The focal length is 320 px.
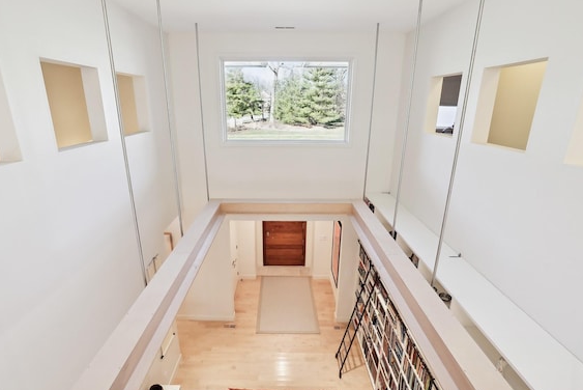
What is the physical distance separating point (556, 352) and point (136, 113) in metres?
4.72

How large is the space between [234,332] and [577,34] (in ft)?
20.2

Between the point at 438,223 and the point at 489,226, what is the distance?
35.9 inches

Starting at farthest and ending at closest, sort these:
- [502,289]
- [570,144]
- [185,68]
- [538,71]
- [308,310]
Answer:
[308,310]
[185,68]
[538,71]
[502,289]
[570,144]

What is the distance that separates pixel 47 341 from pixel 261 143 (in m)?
3.69

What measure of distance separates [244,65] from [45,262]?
3.87 meters

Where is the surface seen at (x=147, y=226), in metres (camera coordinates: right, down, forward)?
(-1.90, 0.41, 4.07)

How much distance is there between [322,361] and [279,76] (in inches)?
191

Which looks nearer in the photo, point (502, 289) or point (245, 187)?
point (502, 289)

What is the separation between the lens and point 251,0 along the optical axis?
3217 mm

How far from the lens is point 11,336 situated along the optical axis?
6.35 ft

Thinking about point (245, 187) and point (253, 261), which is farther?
point (253, 261)

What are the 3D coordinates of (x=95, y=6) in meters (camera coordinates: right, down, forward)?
(-1.80, -1.72, 2.81)

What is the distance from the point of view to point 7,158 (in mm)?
2014

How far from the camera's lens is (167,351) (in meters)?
4.83

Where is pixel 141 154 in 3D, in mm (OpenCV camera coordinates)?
(-1903, -517, 3910)

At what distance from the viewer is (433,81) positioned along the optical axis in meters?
3.86

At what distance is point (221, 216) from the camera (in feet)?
14.6

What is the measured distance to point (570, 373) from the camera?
5.88 ft

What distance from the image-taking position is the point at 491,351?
8.75ft

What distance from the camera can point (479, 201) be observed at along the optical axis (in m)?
2.83

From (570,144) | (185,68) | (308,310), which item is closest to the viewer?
(570,144)

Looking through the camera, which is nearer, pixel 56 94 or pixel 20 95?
pixel 20 95
